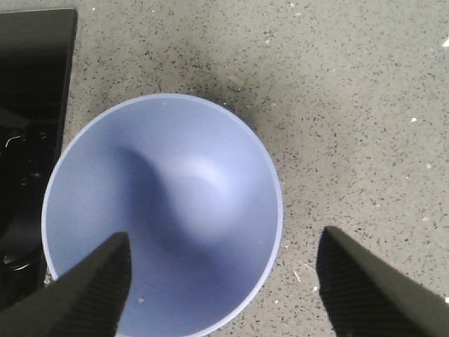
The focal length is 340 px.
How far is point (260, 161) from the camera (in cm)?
21.5
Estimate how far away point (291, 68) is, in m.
0.299
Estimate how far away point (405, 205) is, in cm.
26.2
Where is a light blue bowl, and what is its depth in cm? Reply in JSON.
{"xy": [165, 168], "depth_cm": 27.9}
